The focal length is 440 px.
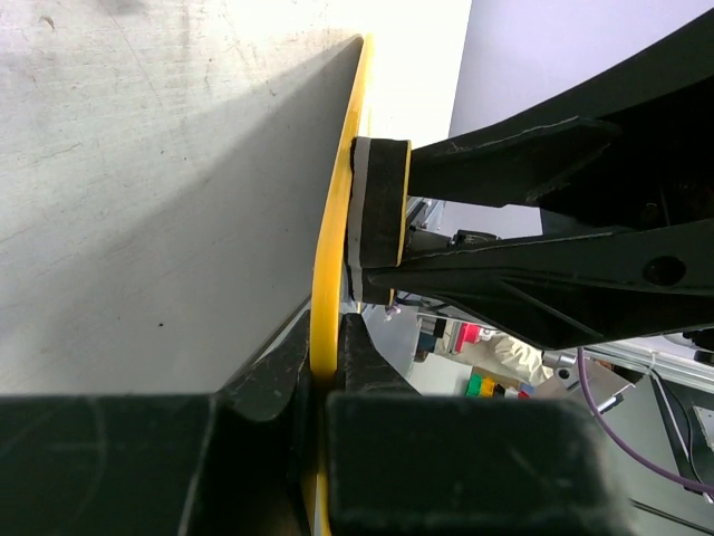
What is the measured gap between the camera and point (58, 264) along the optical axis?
0.463ft

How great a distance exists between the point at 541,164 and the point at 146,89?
139 mm

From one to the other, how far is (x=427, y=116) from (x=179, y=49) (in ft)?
1.456

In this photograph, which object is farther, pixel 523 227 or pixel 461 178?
pixel 523 227

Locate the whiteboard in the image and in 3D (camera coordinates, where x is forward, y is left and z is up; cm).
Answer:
(335,212), at (11.0, 0.3, 1.5)

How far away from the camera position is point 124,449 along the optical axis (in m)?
0.032

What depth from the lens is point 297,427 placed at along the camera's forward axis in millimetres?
79

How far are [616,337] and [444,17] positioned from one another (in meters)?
0.489

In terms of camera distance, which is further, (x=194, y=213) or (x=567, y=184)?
(x=194, y=213)

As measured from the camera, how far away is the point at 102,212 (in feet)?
0.497

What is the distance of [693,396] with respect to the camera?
2.734ft

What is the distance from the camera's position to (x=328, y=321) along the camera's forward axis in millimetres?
96

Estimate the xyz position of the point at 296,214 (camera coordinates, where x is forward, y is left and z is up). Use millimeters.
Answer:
(291, 35, 38)

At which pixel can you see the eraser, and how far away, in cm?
(377, 207), 12.2 cm

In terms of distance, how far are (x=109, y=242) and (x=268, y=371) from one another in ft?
0.330

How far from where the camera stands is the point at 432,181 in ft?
0.501

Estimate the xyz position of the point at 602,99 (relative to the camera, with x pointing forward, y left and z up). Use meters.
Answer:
(0.123, -0.072, 0.049)

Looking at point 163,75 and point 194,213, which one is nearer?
point 163,75

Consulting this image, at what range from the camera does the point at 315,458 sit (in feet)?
0.351
